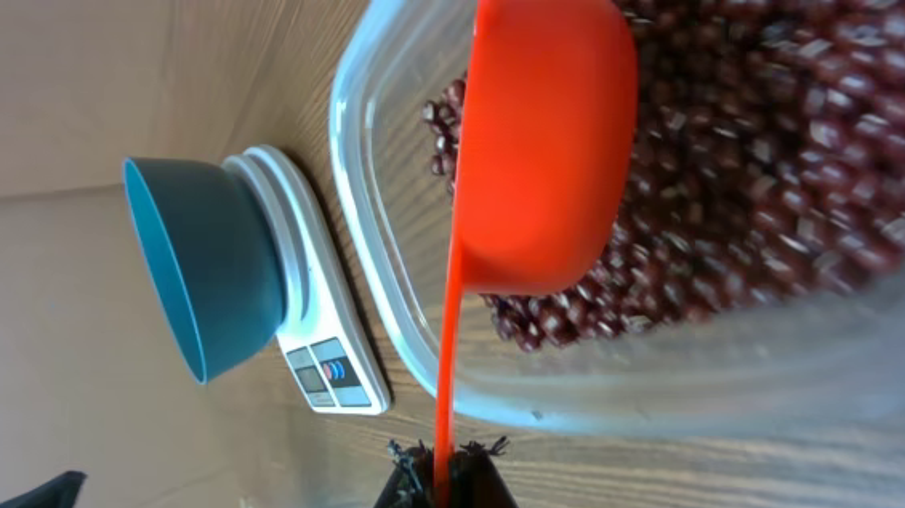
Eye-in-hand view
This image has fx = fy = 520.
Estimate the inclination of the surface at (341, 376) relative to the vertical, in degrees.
around 82 degrees
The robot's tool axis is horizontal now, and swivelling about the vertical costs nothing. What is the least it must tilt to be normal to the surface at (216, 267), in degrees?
around 17 degrees
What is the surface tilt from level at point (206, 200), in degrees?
around 74 degrees
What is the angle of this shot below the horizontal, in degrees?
around 35 degrees
